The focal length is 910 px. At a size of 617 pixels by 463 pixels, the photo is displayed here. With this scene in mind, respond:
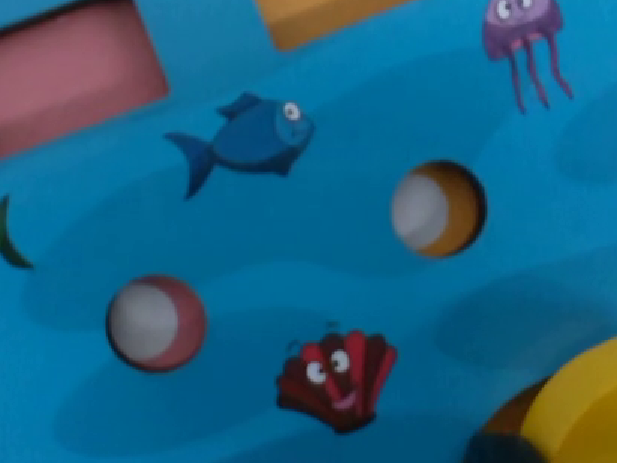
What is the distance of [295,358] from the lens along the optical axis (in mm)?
113

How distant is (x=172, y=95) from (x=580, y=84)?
51 millimetres

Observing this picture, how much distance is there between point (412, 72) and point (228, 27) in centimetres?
2.3

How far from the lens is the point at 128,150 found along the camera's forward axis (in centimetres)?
11.0

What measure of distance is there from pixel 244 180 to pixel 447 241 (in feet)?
0.09

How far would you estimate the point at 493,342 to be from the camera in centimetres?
11.6

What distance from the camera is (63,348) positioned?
10.9cm

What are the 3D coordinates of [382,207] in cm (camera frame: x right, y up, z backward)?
(0.9, 0.3, -11.4)

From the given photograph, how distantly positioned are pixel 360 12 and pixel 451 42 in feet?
0.04

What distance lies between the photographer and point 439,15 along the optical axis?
0.376 feet

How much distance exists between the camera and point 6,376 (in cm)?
10.8

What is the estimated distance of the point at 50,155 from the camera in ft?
0.36

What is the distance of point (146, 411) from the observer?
4.34 inches

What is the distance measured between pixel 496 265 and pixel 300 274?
0.03 m

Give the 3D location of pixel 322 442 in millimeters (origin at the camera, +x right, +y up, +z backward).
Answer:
(2, -27, -114)

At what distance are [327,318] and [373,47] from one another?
0.112ft

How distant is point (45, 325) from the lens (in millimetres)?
108

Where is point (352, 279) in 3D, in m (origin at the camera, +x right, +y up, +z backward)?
(0.006, -0.006, -0.114)
